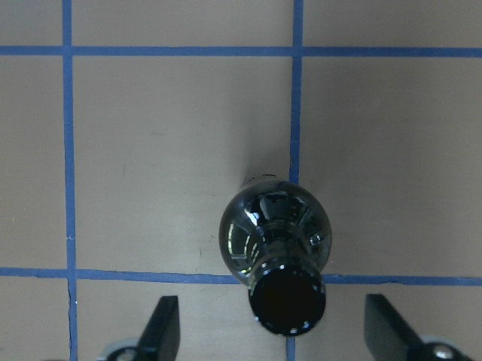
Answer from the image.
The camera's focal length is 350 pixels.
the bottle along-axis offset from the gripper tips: 0.8 inches
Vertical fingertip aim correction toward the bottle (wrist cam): Up
